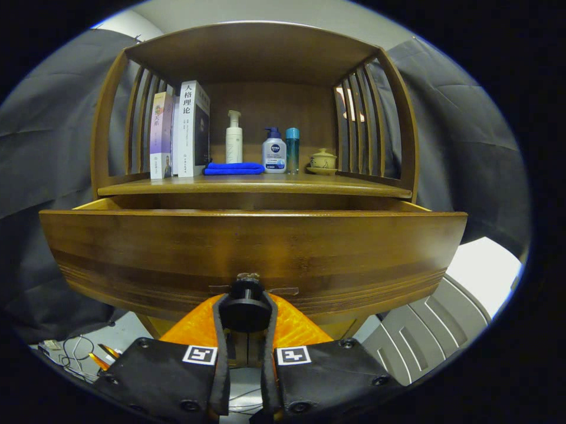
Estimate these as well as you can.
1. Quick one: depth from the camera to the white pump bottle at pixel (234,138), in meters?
0.444 meters.
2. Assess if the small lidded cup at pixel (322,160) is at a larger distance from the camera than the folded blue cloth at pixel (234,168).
Yep.
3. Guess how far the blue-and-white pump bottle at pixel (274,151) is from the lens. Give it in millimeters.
463 millimeters.
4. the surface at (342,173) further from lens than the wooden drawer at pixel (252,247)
Yep.
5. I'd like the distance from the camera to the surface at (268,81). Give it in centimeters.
49.4 centimeters.
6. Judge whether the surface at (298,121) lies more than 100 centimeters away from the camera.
Nope.
